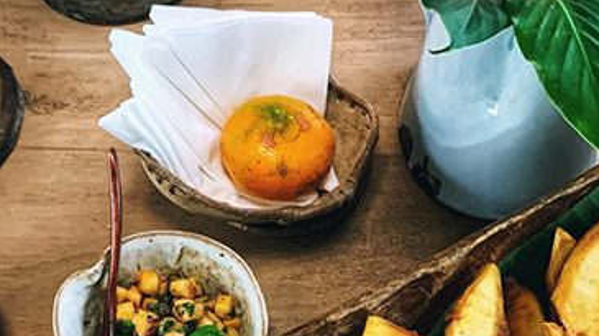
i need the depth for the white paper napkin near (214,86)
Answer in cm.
71.6 centimeters

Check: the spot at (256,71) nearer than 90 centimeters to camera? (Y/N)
Y

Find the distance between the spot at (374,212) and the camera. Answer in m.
0.724 meters

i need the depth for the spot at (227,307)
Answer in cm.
65.7 centimeters

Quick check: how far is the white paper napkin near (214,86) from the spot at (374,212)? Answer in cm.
10.3 centimeters

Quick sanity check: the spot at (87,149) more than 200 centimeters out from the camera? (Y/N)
N

